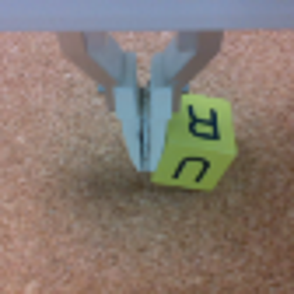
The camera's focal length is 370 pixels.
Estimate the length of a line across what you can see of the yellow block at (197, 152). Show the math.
Actual size ≈ 4.6 cm
Opposite edges: (186, 186), (215, 100)
Size in pixels = √((215 − 186)² + (186 − 100)²) = 91 px
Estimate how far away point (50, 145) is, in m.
0.234
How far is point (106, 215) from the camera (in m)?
0.199
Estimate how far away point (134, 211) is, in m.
0.198
